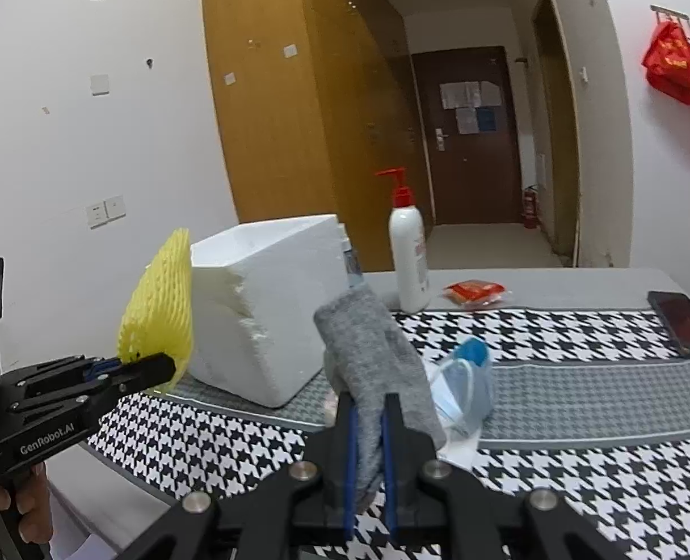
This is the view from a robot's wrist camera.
- pixel [613, 466] distance to camera: 17.7 centimeters.
- which farther pixel [223, 201] or pixel [273, 415]: Pixel [223, 201].
- depth offset pixel [525, 254] relative to pixel [598, 324]: 232.3 centimeters.
- pixel [436, 78] distance from viewpoint: 328.3 centimeters.
- pixel [97, 352] distance to camera: 102.4 centimeters.
